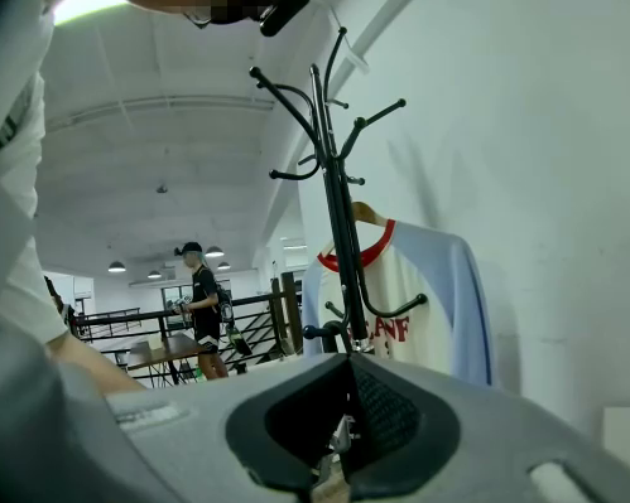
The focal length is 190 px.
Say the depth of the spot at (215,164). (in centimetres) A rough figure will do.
about 344 cm

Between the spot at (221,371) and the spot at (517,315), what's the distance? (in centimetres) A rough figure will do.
about 226 cm

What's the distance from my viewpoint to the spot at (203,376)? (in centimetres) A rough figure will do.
about 162 cm

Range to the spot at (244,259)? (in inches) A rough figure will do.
about 233 in

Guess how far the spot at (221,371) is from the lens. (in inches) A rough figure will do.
about 66 in

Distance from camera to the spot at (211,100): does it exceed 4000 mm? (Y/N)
N

